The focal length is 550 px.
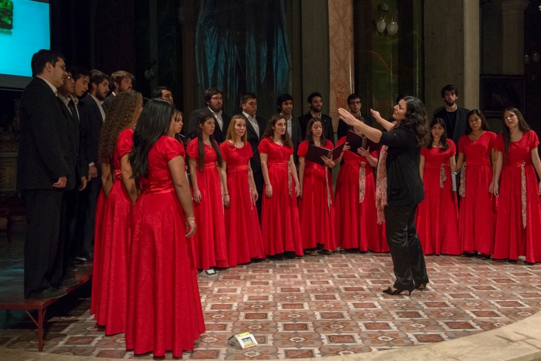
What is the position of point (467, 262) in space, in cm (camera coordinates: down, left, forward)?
(85, -206, 576)

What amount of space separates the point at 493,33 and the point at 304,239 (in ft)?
24.5

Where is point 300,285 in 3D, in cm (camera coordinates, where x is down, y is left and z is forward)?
(92, -26, 486)

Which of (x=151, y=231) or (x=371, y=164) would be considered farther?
(x=371, y=164)

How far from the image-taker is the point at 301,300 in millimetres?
4355

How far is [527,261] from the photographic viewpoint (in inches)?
220

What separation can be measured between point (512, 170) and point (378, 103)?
254cm

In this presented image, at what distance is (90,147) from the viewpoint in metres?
4.61

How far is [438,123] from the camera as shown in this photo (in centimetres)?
602

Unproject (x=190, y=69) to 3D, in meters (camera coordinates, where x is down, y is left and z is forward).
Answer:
(-1.94, 1.40, 9.70)

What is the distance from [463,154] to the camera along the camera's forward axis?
6113mm

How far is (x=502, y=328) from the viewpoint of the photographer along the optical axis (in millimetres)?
3625

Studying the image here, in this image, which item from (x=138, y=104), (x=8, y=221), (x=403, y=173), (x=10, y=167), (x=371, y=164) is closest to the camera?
(x=138, y=104)

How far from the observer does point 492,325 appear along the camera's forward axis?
3.73 metres

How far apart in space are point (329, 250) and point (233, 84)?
142 inches

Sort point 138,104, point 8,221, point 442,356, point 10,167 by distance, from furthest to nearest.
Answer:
point 10,167 > point 8,221 > point 138,104 > point 442,356

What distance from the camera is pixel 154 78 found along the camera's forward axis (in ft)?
32.7

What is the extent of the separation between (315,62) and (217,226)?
3470mm

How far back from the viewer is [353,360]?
310 centimetres

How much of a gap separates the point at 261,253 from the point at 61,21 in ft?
22.6

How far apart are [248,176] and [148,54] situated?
5.22 meters

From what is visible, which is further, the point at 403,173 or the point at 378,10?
the point at 378,10

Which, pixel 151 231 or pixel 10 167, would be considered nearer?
pixel 151 231
